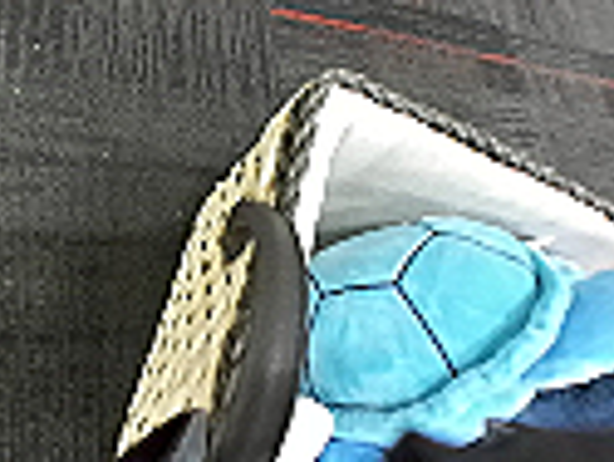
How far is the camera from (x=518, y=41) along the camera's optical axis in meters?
0.614

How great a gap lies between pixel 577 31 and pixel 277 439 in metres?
0.792

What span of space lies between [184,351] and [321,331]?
2.80 inches

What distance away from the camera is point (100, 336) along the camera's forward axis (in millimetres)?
278

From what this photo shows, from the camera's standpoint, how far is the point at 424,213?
268 millimetres

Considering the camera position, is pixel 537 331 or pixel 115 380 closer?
pixel 537 331

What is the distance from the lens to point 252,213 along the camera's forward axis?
0.495 ft

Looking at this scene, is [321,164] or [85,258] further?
[85,258]

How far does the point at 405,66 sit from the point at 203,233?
0.334 meters

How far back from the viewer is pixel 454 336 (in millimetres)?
190

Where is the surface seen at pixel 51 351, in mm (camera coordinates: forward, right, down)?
(262, -162, 77)

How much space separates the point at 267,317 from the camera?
105 mm

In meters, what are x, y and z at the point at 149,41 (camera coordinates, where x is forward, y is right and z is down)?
(0.362, -0.132, -0.159)

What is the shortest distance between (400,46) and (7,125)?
0.400m

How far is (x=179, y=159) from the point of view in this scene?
0.342 metres

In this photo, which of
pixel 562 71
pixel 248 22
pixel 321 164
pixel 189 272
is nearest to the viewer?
pixel 321 164

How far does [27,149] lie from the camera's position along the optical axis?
0.954 feet

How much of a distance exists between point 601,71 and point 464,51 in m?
0.276

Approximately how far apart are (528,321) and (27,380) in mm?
275

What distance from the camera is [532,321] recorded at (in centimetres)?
18.8

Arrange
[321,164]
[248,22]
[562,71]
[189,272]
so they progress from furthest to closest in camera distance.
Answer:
[562,71] > [248,22] > [189,272] > [321,164]

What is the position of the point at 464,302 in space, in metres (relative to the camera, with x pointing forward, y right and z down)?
(0.196, 0.067, 0.031)

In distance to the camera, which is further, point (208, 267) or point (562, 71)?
point (562, 71)
